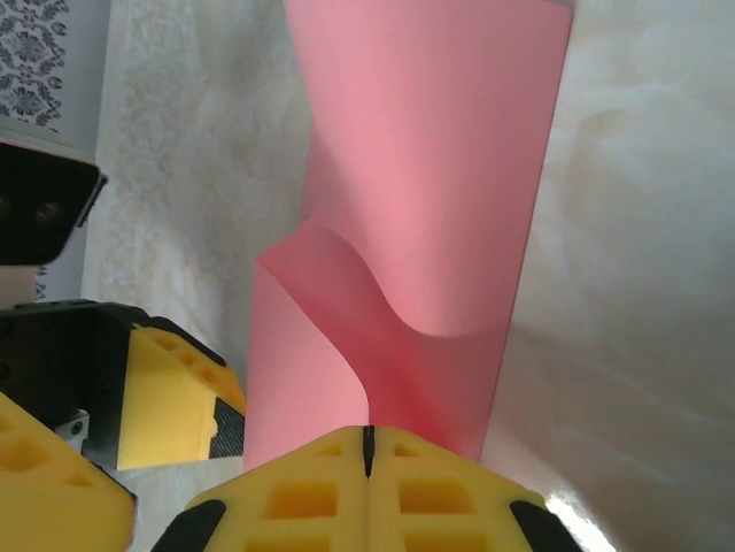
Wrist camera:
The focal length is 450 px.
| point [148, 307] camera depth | 33.2 cm |
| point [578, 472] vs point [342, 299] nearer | Point [578, 472] |
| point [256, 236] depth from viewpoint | 20.3 cm |
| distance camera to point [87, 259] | 54.2 cm |
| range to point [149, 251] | 33.8 cm |
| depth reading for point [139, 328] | 18.1 cm |
